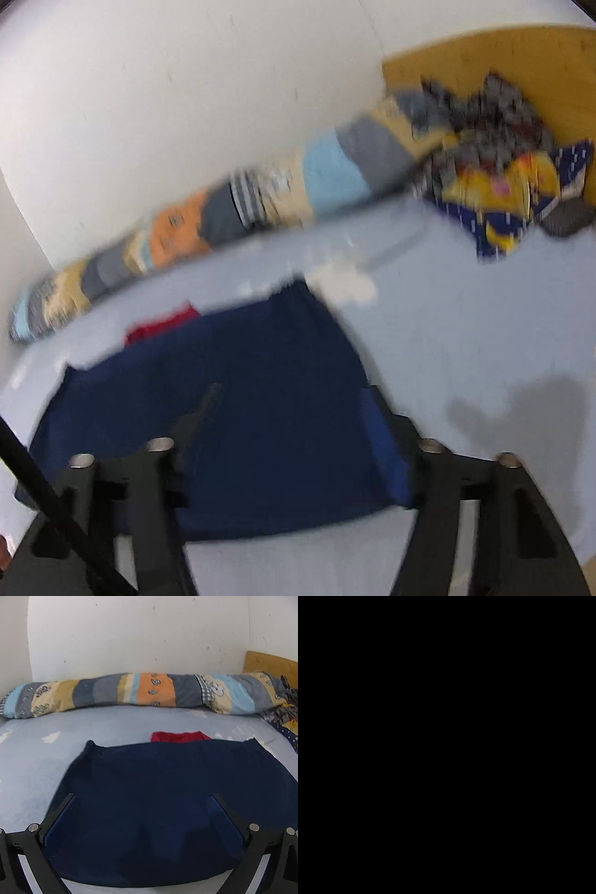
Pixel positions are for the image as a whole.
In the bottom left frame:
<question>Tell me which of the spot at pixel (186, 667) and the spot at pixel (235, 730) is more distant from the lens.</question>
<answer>the spot at pixel (186, 667)</answer>
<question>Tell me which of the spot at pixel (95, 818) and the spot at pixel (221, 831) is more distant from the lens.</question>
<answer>the spot at pixel (95, 818)</answer>
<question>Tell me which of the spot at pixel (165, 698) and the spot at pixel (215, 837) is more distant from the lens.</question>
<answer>the spot at pixel (165, 698)</answer>
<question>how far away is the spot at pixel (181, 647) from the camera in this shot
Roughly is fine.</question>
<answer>96 centimeters</answer>
